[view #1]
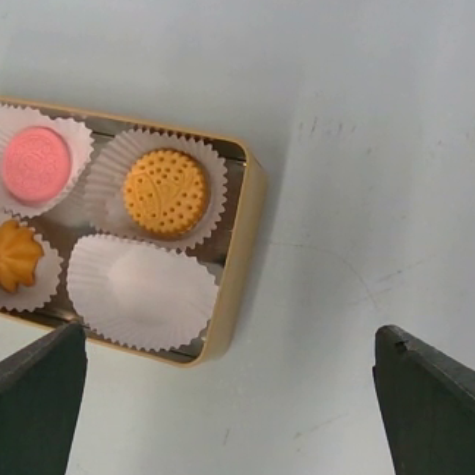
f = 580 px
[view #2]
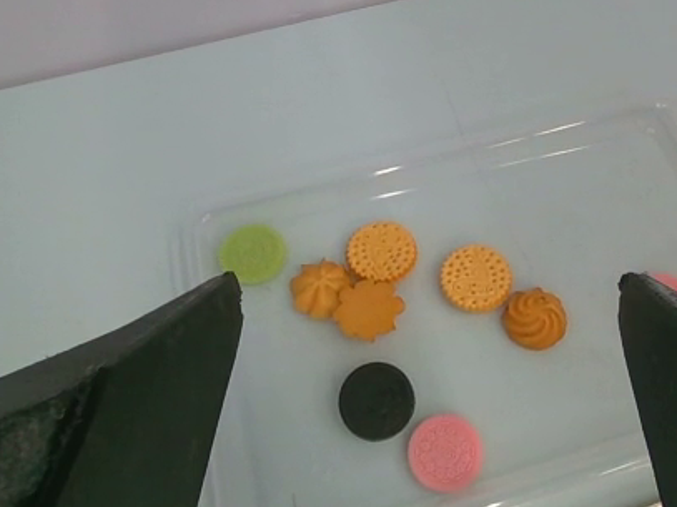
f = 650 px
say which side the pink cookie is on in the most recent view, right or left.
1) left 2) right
2
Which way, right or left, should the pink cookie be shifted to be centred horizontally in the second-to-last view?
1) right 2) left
1
